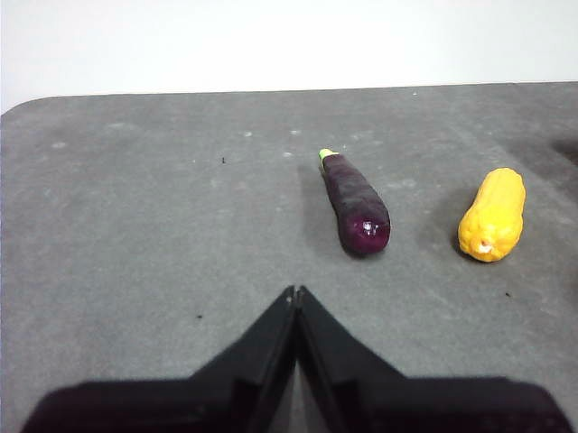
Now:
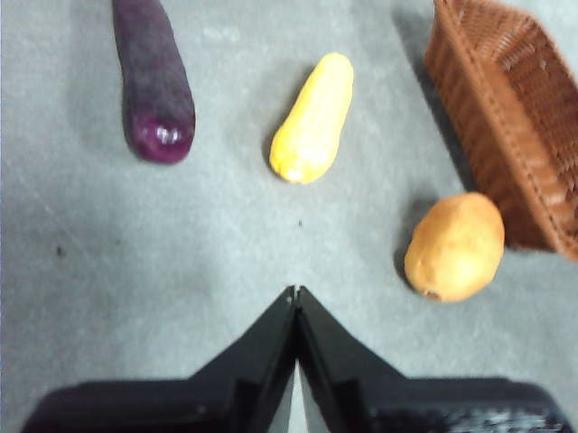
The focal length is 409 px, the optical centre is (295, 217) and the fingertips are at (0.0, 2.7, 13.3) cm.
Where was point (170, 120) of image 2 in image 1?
[371, 215]
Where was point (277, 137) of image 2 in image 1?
[461, 224]
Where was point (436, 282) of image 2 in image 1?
out of view
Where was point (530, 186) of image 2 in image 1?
out of view
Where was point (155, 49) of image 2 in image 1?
[354, 185]
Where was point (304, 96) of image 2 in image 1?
[478, 195]
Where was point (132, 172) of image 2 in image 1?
[350, 266]
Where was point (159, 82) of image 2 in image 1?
[360, 198]
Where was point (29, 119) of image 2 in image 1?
[282, 244]
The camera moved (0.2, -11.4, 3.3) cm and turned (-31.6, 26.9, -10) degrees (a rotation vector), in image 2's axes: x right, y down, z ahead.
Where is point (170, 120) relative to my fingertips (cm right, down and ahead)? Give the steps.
In image 1: (371, 215)
Lens distortion: small
Without the rotation = (371, 215) rotated by (31.6, -26.9, 10) degrees = (189, -47)
Parallax in y = -47 − 120 = -167 px
Pixels from centre = -47 − 217 = -264 px
Depth = (focal length × move down − pixels from centre × move ahead) ÷ parallax = (409 × (-11.4) − (-264) × 3.3) ÷ (-167) = (-4662.6 − (-871.2)) ÷ (-167) = -3791.4 ÷ (-167) = 22.7 cm
Right of the camera = (x − centre x) × depth ÷ focal length = (170 − 295) × 22.7 ÷ 409 = -6.9 cm
Down from the camera = (y − centre y) × depth ÷ focal length = (120 − 217) × 22.7 ÷ 409 = -5.4 cm
Offset = (right, down, depth) − fingertips = (-6.9, -5.4, 22.7) − (0.0, 2.7, 13.3) = (-6.9, -8.1, 9.4) cm
Between the fingers? no
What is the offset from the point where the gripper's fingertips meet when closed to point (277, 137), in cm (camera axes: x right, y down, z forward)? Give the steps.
In image 1: (461, 224)
Lens distortion: small
Without the rotation = (461, 224) rotated by (31.6, -26.9, 10) degrees = (283, -4)
Parallax in y = -4 − 137 = -141 px
Pixels from centre = -4 − 217 = -221 px
Depth = (focal length × move down − pixels from centre × move ahead) ÷ parallax = (409 × (-11.4) − (-221) × 3.3) ÷ (-141) = (-4662.6 − (-729.3)) ÷ (-141) = -3933.3 ÷ (-141) = 27.9 cm
Right of the camera = (x − centre x) × depth ÷ focal length = (277 − 295) × 27.9 ÷ 409 = -1.2 cm
Down from the camera = (y − centre y) × depth ÷ focal length = (137 − 217) × 27.9 ÷ 409 = -5.5 cm
Offset = (right, down, depth) − fingertips = (-1.2, -5.5, 27.9) − (0.0, 2.7, 13.3) = (-1.2, -8.2, 14.6) cm
Between the fingers? no
